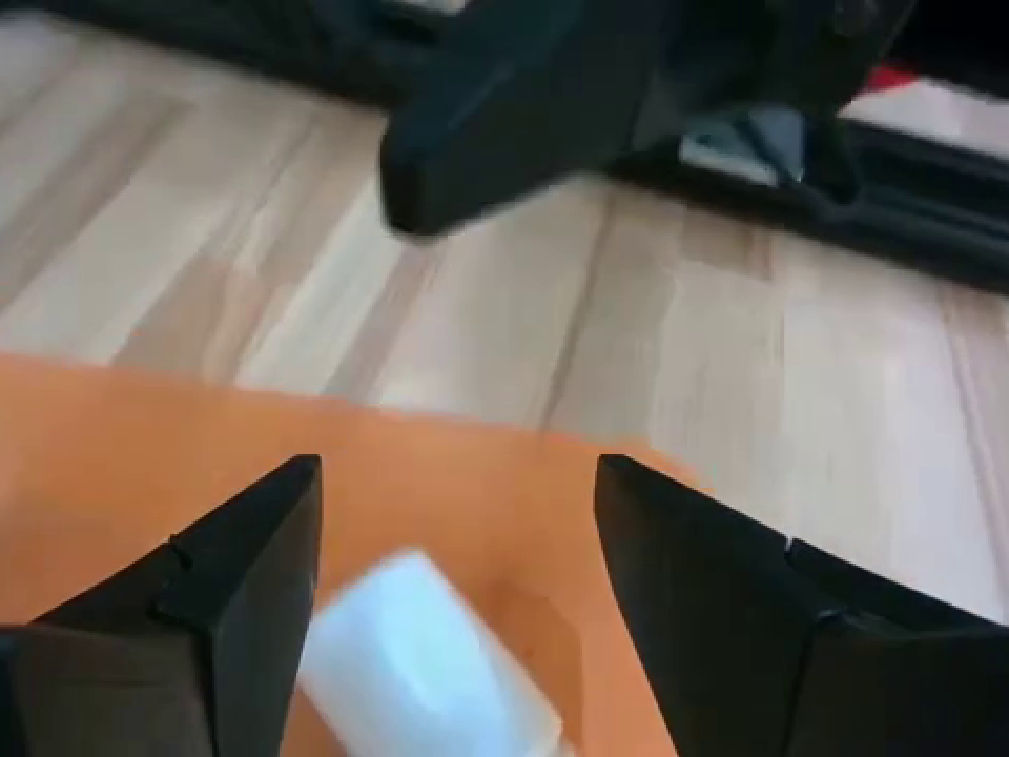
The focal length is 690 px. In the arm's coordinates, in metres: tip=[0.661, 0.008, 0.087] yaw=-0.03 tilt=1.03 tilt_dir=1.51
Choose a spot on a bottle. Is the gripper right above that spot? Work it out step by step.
Bottle: pixel (419, 678)
Where the gripper would land: (443, 602)
Error right in the image ≈ -0.006 m
Error up in the image ≈ -0.015 m
Image right, in the arm's axes = (cos(yaw), sin(yaw)) = (cos(-0.03), sin(-0.03)) = (1.000, -0.030)
Image up, in the arm's axes = (-sin(yaw), cos(yaw)) = (0.030, 1.000)
Move = error right × image right + error up × image up = -0.006 × (1.000, -0.030) + (-0.015) × (0.030, 1.000) = (-0.006, -0.015) m
New position = tip + move = (0.661, 0.008) + (-0.006, -0.015) = (0.655, -0.007) m
Distance to move = √((-0.006)² + (-0.015)²) = 0.016 m
Lined up (within 0.02 m)? 0.016 < 0.02, so yes
